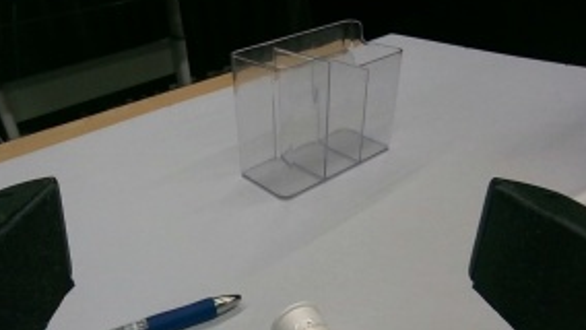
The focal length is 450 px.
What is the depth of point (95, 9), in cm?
201.1
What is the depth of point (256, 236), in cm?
31.5
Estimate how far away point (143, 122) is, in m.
0.496
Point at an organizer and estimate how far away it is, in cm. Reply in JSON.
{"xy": [316, 77], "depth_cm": 29.6}
